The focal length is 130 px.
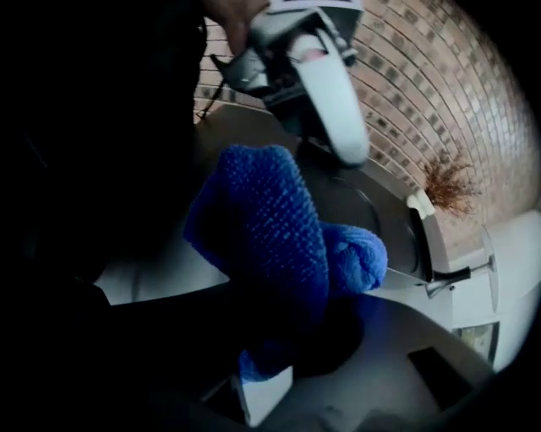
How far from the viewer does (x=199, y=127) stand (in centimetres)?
23.3

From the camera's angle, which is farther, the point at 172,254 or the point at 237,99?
the point at 237,99

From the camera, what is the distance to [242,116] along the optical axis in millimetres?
293

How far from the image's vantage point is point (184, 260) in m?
0.123

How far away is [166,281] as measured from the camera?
0.352 ft

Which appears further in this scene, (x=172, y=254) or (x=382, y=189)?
(x=382, y=189)

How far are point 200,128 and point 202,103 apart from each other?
0.389m

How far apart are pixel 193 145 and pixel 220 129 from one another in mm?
77

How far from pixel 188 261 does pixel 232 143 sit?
22.0 centimetres

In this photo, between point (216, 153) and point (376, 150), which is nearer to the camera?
point (216, 153)

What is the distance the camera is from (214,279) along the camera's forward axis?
12.3 cm

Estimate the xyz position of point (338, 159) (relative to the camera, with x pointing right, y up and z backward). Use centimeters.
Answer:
(4.5, 3.7, -7.7)

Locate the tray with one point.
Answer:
(356, 198)

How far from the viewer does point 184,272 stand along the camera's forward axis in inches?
4.64

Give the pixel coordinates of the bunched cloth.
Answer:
(271,227)

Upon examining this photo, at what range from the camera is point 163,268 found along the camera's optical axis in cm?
11.2

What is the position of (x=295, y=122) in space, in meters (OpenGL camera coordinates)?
(0.030, 0.114, -0.138)

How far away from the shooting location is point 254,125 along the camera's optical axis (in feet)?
0.919

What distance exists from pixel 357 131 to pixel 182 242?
19.1 centimetres
